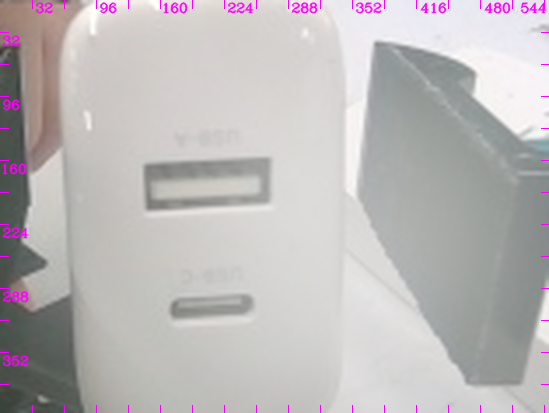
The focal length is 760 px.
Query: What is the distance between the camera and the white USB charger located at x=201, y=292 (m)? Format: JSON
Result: {"estimate_m": 0.074}
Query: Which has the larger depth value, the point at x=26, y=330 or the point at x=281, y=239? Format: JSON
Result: {"estimate": "point at x=26, y=330"}
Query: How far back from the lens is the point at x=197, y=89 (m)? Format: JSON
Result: {"estimate_m": 0.069}
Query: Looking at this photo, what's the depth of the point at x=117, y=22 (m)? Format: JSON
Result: {"estimate_m": 0.067}
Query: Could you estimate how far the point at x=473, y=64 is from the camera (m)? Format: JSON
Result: {"estimate_m": 0.285}
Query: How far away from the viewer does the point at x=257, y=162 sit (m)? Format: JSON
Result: {"estimate_m": 0.072}
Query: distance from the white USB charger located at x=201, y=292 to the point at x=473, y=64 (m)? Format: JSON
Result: {"estimate_m": 0.232}
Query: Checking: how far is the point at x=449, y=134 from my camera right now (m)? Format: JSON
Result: {"estimate_m": 0.082}
